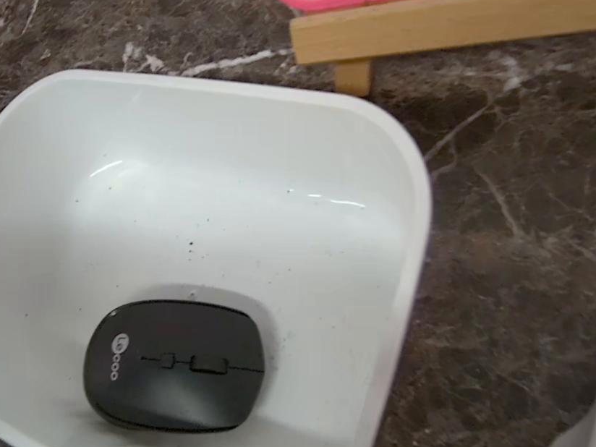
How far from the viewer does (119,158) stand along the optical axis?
0.314 meters

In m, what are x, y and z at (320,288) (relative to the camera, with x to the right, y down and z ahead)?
(0.011, 0.031, 0.243)

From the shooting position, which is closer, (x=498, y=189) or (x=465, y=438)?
(x=465, y=438)

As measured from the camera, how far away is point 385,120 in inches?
7.45

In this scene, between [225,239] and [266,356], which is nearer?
[266,356]

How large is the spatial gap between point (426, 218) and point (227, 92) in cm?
10.6

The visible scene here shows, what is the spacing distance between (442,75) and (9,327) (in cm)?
28.2

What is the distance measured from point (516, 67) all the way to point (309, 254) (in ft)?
0.451

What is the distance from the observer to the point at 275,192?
27.0 centimetres

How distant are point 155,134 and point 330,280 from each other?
0.428 ft

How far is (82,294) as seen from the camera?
289mm

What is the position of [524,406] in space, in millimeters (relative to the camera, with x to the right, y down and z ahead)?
(92, 70, 198)

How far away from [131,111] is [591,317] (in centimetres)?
24.3

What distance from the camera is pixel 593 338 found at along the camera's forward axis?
0.656 feet

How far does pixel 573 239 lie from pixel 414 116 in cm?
9.6

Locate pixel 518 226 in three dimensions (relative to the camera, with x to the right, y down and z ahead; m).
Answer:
(0.100, 0.002, 0.226)

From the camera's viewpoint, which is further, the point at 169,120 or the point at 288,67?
the point at 288,67

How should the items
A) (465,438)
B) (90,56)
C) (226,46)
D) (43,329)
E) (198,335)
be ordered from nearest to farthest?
(465,438)
(198,335)
(43,329)
(226,46)
(90,56)

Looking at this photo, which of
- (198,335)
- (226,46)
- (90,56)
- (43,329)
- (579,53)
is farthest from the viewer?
(90,56)

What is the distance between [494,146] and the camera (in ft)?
0.802

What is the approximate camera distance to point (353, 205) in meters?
0.252

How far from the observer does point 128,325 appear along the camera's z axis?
23.3 centimetres

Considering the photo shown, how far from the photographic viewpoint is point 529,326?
0.685 ft
